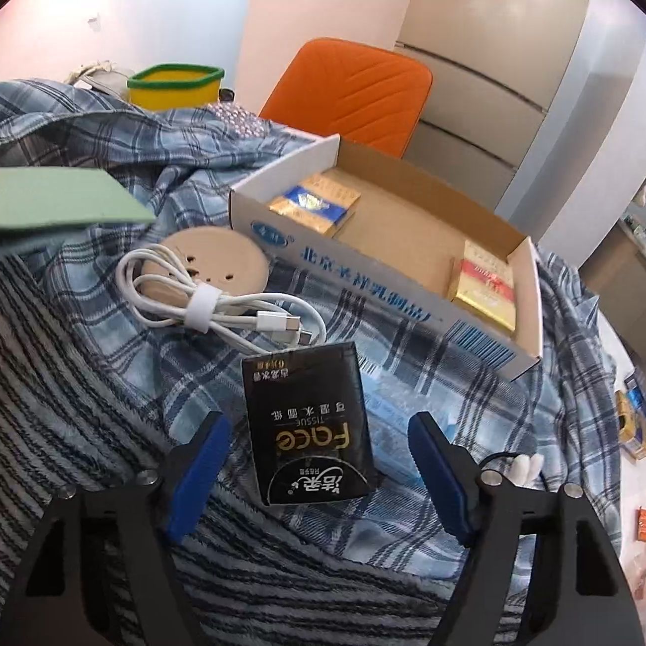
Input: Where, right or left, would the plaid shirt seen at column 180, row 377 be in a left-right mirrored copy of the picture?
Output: right
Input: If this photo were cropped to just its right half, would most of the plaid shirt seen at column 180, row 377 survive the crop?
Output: no
